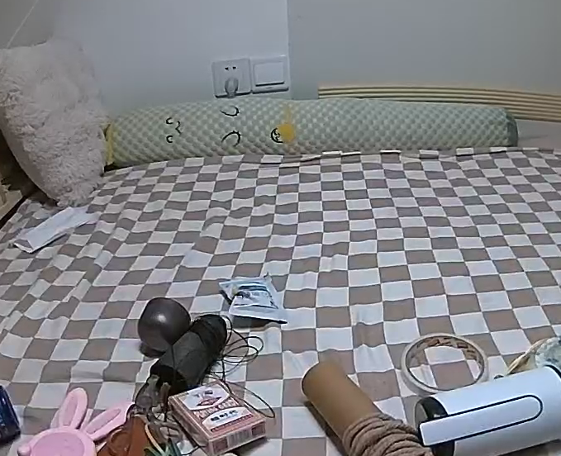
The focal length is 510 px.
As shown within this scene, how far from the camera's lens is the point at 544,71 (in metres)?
1.083

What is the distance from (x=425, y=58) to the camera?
3.595 ft

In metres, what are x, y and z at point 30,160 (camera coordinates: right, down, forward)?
(-0.468, -0.147, 0.874)

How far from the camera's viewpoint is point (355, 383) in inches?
18.38

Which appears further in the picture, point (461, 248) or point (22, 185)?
point (22, 185)

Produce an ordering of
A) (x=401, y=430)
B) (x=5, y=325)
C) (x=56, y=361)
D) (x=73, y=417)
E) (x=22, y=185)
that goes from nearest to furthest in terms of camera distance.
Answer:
(x=401, y=430), (x=73, y=417), (x=56, y=361), (x=5, y=325), (x=22, y=185)

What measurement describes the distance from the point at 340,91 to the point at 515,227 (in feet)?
1.865

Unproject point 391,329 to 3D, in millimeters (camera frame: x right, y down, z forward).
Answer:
(119, 108, 532)

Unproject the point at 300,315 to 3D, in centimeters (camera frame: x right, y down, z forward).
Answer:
(2.2, 10.1, 57.6)

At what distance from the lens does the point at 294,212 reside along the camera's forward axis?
824 millimetres

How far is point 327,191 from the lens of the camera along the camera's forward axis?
0.882 meters

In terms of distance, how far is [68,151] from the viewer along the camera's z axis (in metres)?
0.907

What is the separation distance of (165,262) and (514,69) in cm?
91.2

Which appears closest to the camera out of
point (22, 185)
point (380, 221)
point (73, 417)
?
point (73, 417)

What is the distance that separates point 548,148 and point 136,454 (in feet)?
3.388

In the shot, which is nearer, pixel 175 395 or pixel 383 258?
pixel 175 395

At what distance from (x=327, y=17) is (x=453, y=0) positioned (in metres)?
0.283

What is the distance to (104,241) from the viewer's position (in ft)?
2.538

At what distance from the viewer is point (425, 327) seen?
1.734ft

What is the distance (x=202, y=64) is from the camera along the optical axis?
112.3 centimetres

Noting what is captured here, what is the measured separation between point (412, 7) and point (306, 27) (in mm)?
238

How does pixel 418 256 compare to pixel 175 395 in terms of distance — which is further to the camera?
pixel 418 256

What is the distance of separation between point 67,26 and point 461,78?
92.6 cm
